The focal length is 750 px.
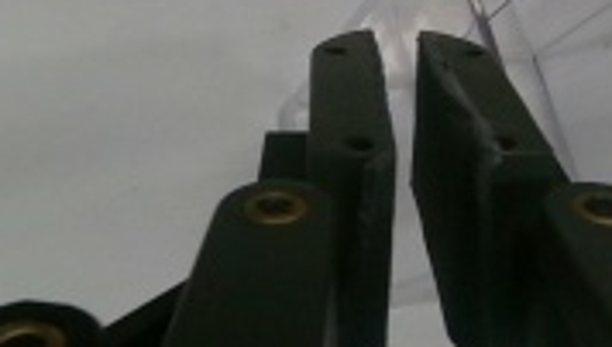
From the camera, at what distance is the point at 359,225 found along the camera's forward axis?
3.23 inches

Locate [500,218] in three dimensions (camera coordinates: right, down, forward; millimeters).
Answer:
(21, 5, 82)

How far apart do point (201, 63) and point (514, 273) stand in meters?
0.13

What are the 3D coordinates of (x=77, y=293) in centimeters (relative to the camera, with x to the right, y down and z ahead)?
(-5.3, 2.7, 18.0)

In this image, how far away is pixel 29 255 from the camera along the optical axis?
17.9 centimetres

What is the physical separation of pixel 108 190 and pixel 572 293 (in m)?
0.14

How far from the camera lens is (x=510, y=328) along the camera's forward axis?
85 mm

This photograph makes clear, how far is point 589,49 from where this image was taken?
0.764 feet

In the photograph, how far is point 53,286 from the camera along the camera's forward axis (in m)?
0.18

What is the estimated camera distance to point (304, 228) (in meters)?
0.07

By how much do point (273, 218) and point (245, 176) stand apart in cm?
12.1

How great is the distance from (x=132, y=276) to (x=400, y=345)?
7.0cm

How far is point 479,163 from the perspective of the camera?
0.277 ft

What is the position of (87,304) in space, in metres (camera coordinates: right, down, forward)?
(-0.050, 0.030, 0.180)

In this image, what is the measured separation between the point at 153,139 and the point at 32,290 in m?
0.04

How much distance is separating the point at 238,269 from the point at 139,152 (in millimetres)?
127

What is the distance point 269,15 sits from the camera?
0.685ft

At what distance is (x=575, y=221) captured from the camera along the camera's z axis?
0.07 metres
